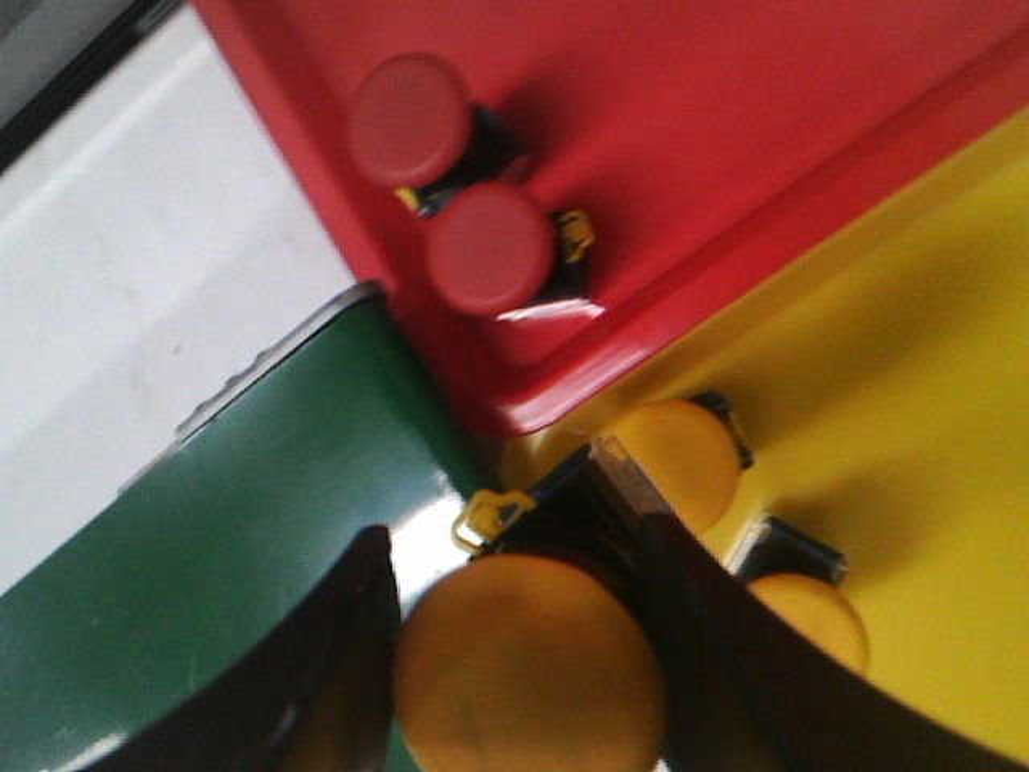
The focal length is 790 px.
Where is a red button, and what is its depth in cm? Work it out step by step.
Position in the image: (412, 108)
Endpoints: (410, 53), (410, 185)
Span in pixels = 185 - 53 = 132 px
Real span: about 3.6 cm
Distance = focal length * real span / span in pixels = 790 * 3.6 / 132 = 21.5 cm
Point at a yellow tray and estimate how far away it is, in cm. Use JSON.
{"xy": [870, 369], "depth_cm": 26.7}
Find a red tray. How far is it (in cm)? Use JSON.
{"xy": [719, 135], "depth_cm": 27.8}
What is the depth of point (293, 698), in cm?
7.2
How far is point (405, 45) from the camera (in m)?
0.308
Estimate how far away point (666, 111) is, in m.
0.282
